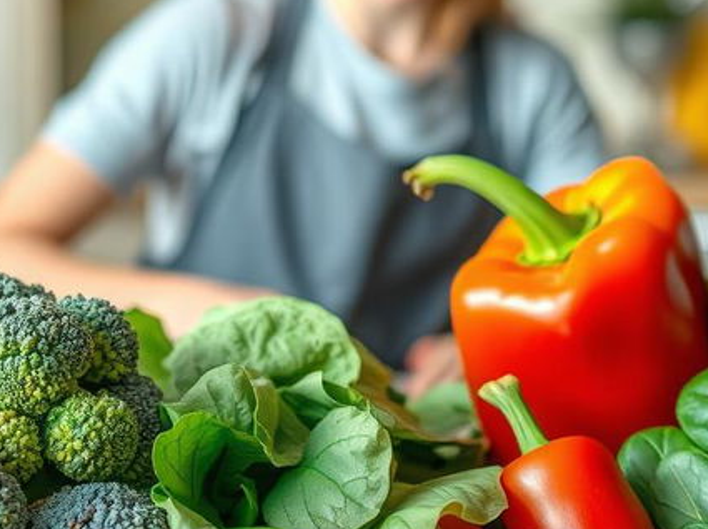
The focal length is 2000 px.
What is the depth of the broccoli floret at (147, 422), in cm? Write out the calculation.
Opposite edges: (133, 374), (149, 490)
Actual size ~ 5.3 cm
Apparent size = sqrt((149 - 133)**2 + (490 - 374)**2) = 117 px
Depth = focal length * actual size / apparent size = 2000 * 5.3 / 117 = 90.6 cm
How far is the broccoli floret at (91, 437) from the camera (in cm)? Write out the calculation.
Opposite edges: (44, 437), (139, 437)
Actual size ~ 4.1 cm
Apparent size = 139 - 44 = 95 px
Depth = focal length * actual size / apparent size = 2000 * 4.1 / 95 = 86.3 cm
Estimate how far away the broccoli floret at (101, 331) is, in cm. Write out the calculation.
Opposite edges: (78, 295), (109, 385)
Actual size ~ 4.4 cm
Apparent size = sqrt((109 - 78)**2 + (385 - 295)**2) = 95 px
Depth = focal length * actual size / apparent size = 2000 * 4.4 / 95 = 92.6 cm
